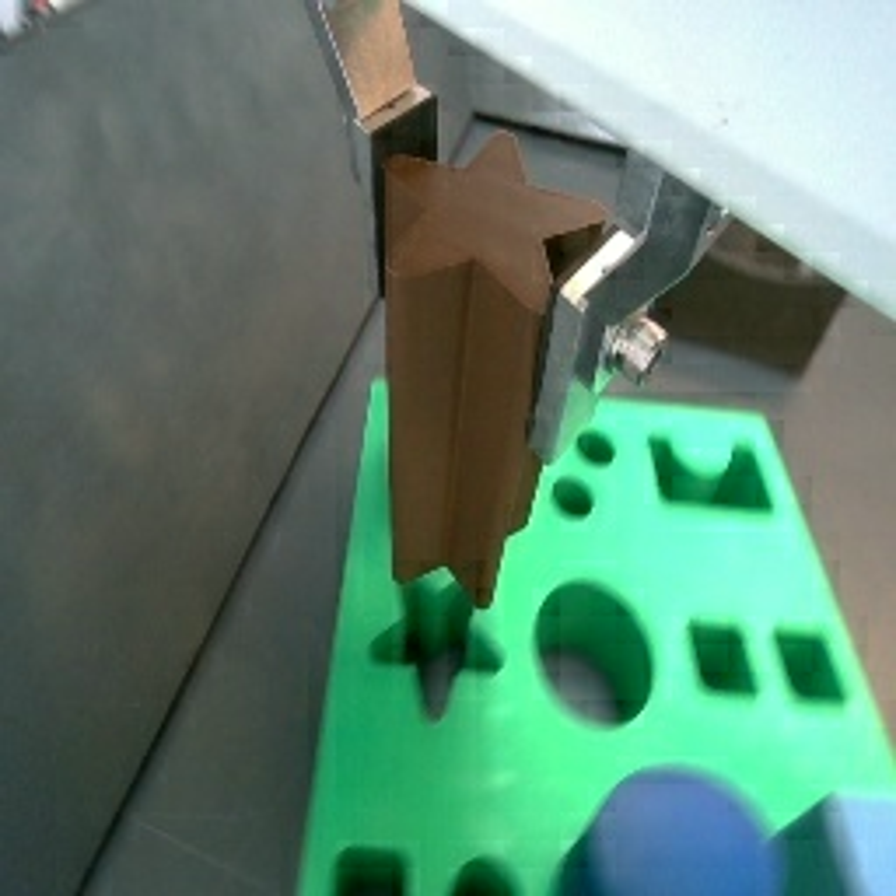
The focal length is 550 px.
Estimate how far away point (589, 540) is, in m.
0.27
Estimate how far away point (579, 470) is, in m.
0.29
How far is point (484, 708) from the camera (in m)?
0.22
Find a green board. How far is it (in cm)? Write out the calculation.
Location: (666, 596)
Edges: (338, 640), (862, 672)
Size in the image = √((862 - 338)² + (672 - 640)²) = 525 px
True size ≈ 23.0 cm
Depth = focal length · true size / size in the image = 550 · 23.0 / 525 = 24.1 cm
